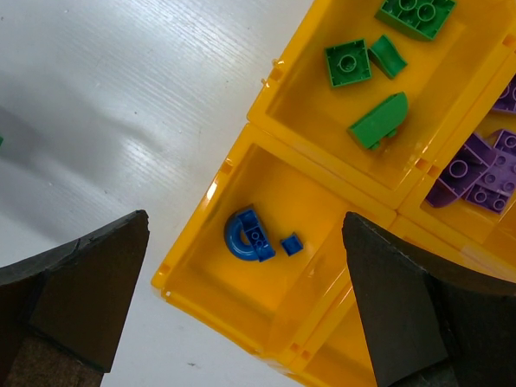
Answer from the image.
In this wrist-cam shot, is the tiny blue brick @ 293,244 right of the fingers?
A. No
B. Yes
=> B
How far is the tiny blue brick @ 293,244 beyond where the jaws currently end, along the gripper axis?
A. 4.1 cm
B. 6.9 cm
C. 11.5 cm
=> B
